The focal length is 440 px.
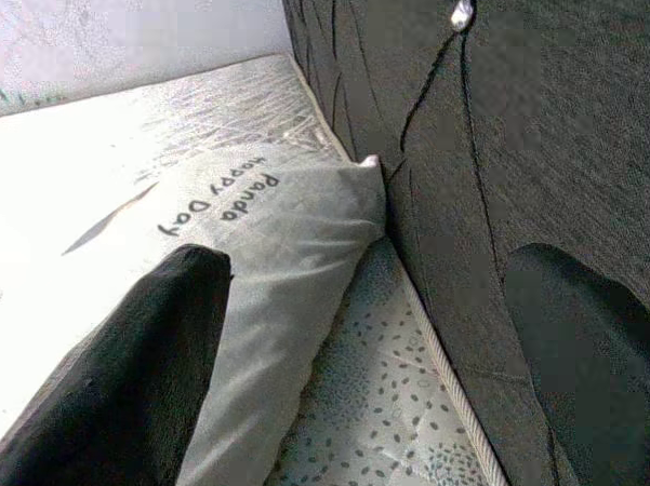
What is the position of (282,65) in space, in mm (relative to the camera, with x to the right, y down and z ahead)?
(-110, -467, 1150)

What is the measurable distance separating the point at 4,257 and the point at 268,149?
0.506m

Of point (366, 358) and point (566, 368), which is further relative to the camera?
point (366, 358)

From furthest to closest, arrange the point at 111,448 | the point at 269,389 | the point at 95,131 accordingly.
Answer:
1. the point at 95,131
2. the point at 269,389
3. the point at 111,448

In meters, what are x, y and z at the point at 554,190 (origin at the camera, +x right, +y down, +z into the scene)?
(0.103, -0.024, 0.196)

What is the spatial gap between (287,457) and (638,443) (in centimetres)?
38.5

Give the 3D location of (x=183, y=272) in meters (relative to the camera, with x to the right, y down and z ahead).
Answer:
(-0.026, 0.005, 0.081)

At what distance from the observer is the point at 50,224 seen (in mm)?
779

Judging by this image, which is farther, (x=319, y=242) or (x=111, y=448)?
(x=319, y=242)

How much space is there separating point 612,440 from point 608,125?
127 mm

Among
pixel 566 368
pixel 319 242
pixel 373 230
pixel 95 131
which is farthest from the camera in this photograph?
pixel 95 131

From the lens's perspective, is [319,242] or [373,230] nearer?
[319,242]

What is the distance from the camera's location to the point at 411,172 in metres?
0.407

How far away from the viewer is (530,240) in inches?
8.93

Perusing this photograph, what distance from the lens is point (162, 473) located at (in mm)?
71

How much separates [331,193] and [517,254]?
39.0 cm

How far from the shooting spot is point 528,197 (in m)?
0.219

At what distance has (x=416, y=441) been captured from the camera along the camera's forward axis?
39.1 cm

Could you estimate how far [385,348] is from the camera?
0.464 m

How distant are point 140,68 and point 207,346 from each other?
1.331 m

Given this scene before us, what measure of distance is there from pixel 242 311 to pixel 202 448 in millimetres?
104

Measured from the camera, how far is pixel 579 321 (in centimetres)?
7.5

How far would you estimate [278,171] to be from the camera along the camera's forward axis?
1.594ft
